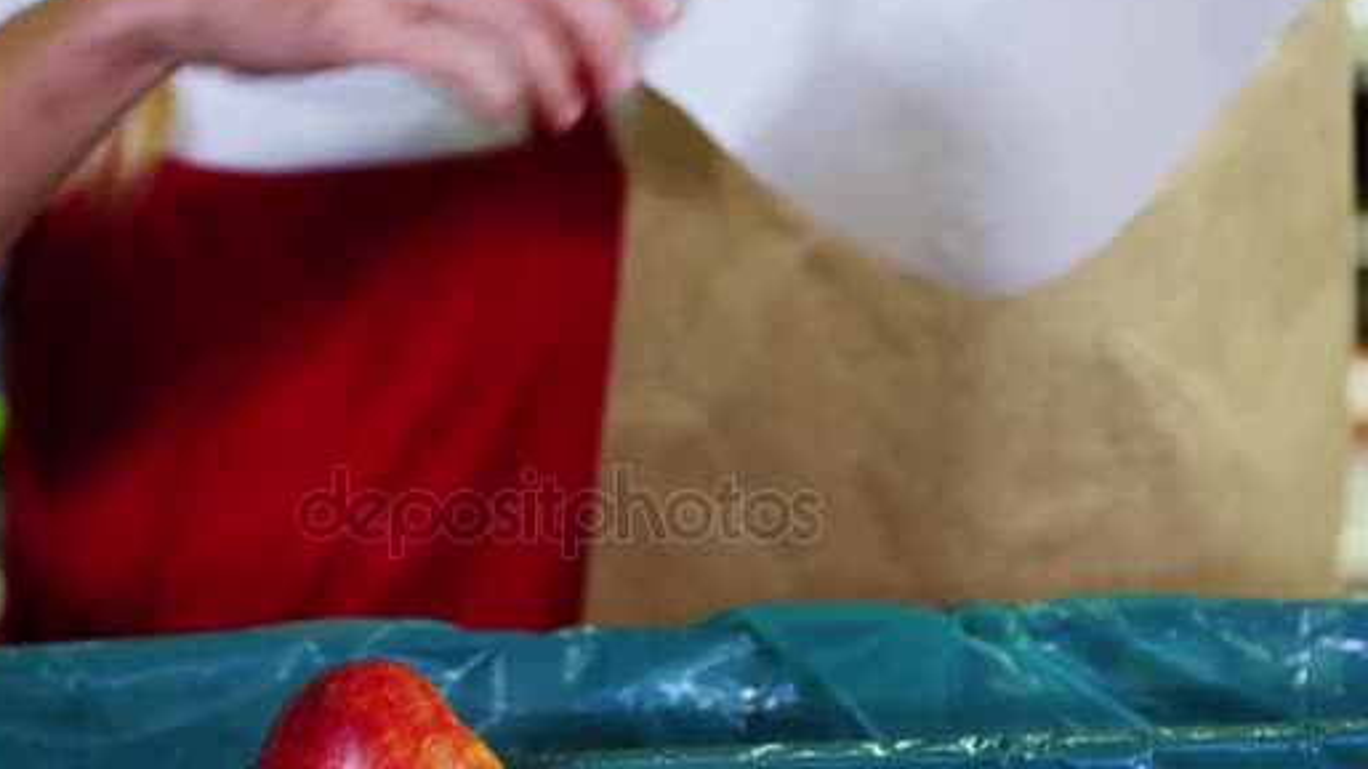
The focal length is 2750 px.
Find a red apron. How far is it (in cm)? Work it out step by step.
Position in the image: (312, 395)
Edges: (9, 474), (610, 315)
Size in pixels = √((610 - 9)² + (474 - 315)²) = 622 px
Real size ≈ 27.7 cm
Depth = focal length · real size / size in pixels = 2750 · 27.7 / 622 = 122.5 cm
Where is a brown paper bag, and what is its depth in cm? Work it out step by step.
Position in the image: (994, 389)
Edges: (605, 448), (1350, 320)
Size in pixels = √((1350 - 605)² + (448 - 320)²) = 756 px
Real size ≈ 31.9 cm
Depth = focal length · real size / size in pixels = 2750 · 31.9 / 756 = 116.0 cm
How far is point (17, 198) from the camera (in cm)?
97.7
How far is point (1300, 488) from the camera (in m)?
1.185
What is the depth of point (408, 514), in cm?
121.7
